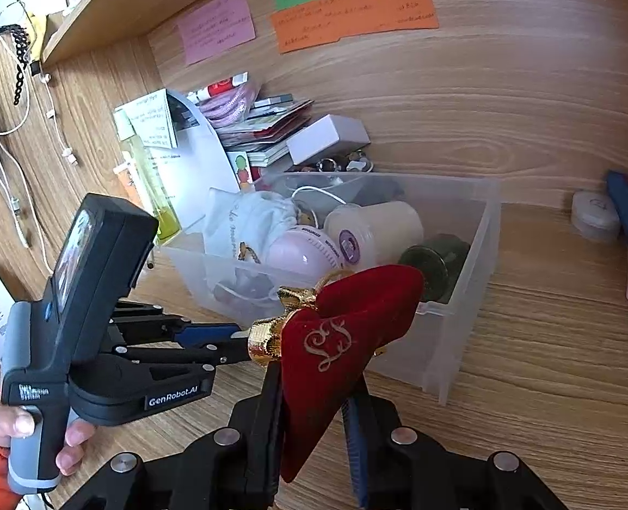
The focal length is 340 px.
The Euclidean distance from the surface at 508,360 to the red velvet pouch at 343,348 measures 15.9 centimetres.
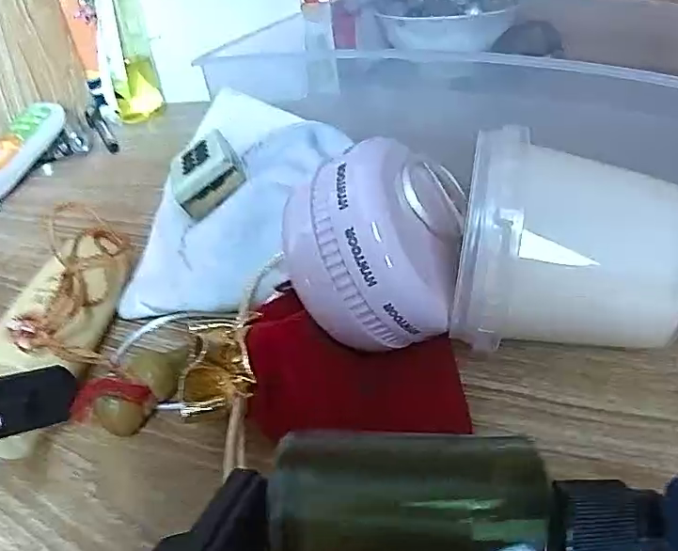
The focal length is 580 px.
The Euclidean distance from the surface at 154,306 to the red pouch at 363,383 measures 10.0 centimetres.
